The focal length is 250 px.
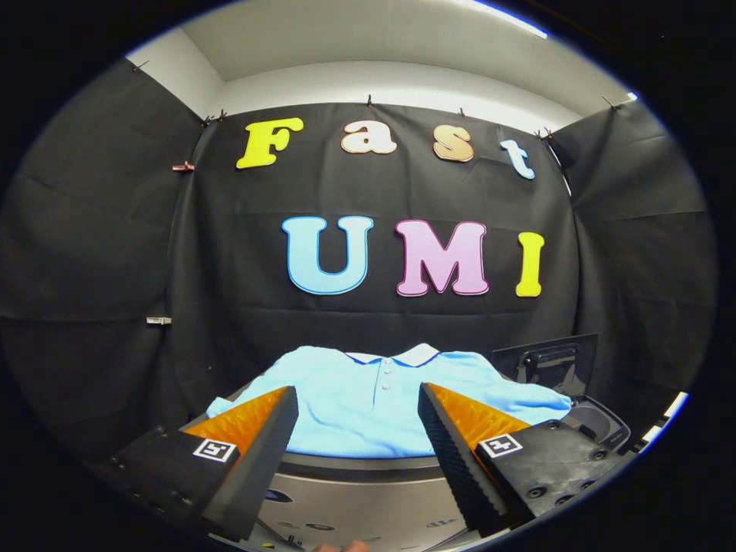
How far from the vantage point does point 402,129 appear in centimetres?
88.3

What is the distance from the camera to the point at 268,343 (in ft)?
2.728

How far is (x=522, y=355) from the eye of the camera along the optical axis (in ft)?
1.501

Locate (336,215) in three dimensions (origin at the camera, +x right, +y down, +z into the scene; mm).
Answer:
(-111, -249, 862)

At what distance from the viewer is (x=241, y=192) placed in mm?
826

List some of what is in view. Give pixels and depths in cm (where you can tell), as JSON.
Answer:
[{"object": "black cloth wall", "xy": [352, 207], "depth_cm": 86.7}, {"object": "washing machine", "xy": [359, 502]}, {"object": "dark lid", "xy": [547, 359], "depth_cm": 44.0}, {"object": "light blue polo shirt", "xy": [359, 406], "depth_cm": 21.9}]

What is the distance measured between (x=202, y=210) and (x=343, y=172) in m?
0.583

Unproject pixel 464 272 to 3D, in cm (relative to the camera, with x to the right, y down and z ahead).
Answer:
(36.6, -1.6, 89.0)

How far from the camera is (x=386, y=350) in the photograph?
0.869 metres

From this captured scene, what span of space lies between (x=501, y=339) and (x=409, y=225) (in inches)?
25.55

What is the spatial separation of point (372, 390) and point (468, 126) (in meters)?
1.258

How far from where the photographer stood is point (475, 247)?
891 millimetres

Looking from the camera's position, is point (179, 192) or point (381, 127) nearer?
point (179, 192)

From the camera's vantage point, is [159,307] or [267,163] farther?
[267,163]

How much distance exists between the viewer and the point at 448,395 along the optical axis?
120 mm

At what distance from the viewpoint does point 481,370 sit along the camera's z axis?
290mm

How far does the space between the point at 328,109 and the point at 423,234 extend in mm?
793
